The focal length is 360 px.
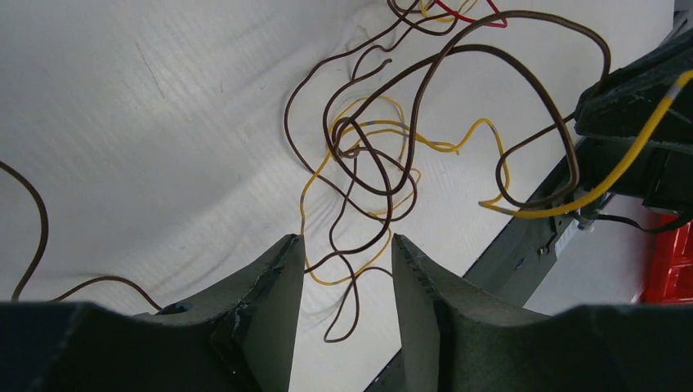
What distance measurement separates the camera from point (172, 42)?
0.524ft

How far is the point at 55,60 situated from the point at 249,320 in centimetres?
14.6

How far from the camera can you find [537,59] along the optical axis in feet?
1.06

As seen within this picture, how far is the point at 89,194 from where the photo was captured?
15.6 centimetres

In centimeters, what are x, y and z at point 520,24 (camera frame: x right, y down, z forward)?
(14.4, -14.8, 29.7)

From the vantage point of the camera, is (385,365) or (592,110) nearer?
(592,110)

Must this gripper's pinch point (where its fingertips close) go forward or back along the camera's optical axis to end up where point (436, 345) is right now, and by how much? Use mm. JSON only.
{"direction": "back", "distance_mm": 88}

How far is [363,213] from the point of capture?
9.84 inches

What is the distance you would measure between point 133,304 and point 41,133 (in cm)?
8.9

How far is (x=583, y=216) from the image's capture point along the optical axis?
456mm

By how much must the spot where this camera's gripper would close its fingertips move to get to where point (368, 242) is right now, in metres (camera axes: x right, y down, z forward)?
(0.014, 0.013, 0.110)

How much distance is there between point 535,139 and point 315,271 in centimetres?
26.6

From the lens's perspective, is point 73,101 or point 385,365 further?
point 385,365

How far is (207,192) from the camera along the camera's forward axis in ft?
0.61

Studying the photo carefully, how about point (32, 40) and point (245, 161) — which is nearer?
point (32, 40)

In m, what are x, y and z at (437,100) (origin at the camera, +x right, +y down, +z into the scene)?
(0.065, -0.074, 0.264)

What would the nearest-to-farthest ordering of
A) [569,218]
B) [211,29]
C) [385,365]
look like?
[211,29]
[385,365]
[569,218]

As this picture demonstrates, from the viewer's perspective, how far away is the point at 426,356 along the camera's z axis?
70 millimetres

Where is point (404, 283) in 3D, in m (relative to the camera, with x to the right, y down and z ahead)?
(0.015, 0.024, 0.101)

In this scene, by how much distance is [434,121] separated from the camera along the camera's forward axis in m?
0.27

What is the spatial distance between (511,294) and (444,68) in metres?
0.28

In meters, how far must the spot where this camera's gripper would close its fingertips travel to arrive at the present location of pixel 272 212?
0.08

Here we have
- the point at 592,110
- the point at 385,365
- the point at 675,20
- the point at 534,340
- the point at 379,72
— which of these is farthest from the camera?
the point at 675,20

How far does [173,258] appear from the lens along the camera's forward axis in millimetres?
184

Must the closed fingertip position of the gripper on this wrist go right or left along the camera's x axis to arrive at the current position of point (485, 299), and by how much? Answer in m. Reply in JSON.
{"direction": "right", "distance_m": 0.033}

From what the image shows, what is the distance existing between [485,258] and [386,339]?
13.5 cm

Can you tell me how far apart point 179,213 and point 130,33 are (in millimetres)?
84
